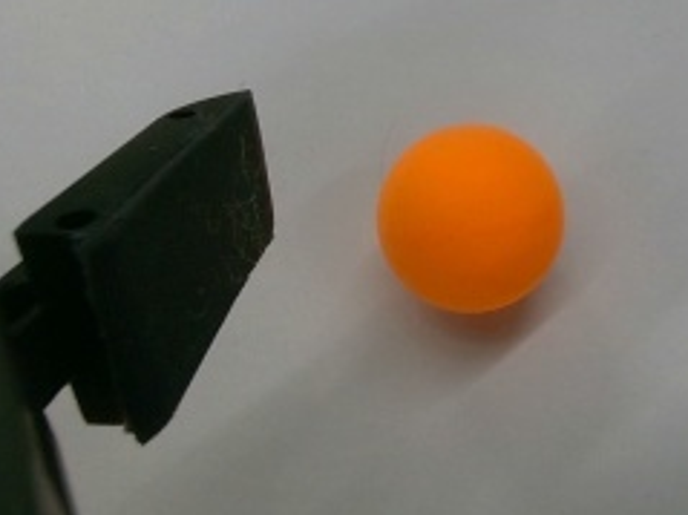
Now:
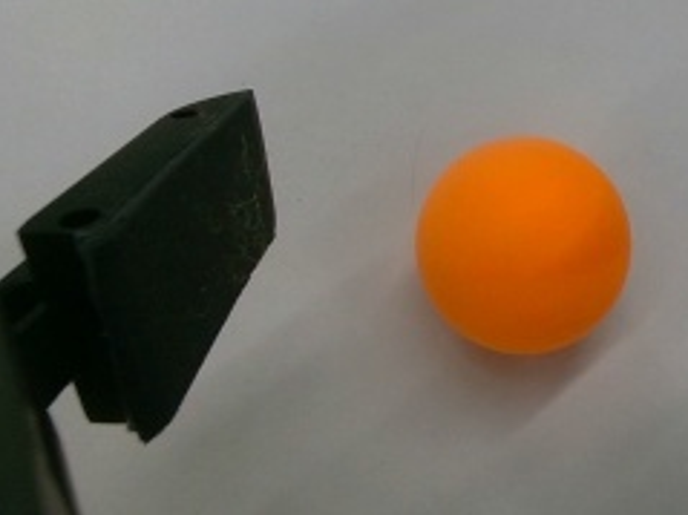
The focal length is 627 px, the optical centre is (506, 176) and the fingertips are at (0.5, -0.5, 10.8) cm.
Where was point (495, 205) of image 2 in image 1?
[445, 183]
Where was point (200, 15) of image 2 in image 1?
[193, 29]
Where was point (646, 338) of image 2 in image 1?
[591, 303]
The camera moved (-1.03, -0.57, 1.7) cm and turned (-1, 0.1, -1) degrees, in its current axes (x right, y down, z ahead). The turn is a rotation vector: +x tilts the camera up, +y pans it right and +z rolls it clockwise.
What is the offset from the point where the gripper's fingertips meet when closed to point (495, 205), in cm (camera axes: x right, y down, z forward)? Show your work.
In image 1: (445, 183)
Lens distortion: small
Corrected for the turn = (445, 183) rotated by (1, -0.1, 1) degrees = (444, 171)
Parallax in x = 444 - 495 = -51 px
Pixels from centre = 444 - 506 = -62 px
Depth = (focal length * move right - pixels from centre * move ahead) / parallax = (627 * (-1.03) - (-62) * 1.7) / (-51) = (-645.81 - (-105.4)) / (-51) = -540.41 / (-51) = 10.6 cm
Right of the camera = (x - centre x) * depth / focal length = (495 - 506) * 10.6 / 627 = -0.2 cm
Down from the camera = (y - centre y) * depth / focal length = (205 - 176) * 10.6 / 627 = 0.5 cm
From the fingertips = (right, down, depth) - fingertips = (-0.2, 0.5, 10.6) - (0.5, -0.5, 10.8) = (-0.7, 1.0, -0.2) cm
Between the fingers? yes
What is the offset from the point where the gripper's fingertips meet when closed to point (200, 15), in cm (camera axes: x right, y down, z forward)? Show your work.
In image 1: (193, 29)
Lens distortion: small
Corrected for the turn = (193, 29) rotated by (1, -0.1, 1) degrees = (193, 12)
Parallax in x = 193 - 200 = -7 px, too small to triangulate
Depth: about 16.1 cm
Right of the camera = (x - centre x) * depth / focal length = (200 - 506) * 16.1 / 627 = -7.9 cm
Down from the camera = (y - centre y) * depth / focal length = (15 - 176) * 16.1 / 627 = -4.1 cm
From the fingertips = (right, down, depth) - fingertips = (-7.9, -4.1, 16.1) - (0.5, -0.5, 10.8) = (-8.4, -3.6, 5.3) cm
Between the fingers? no
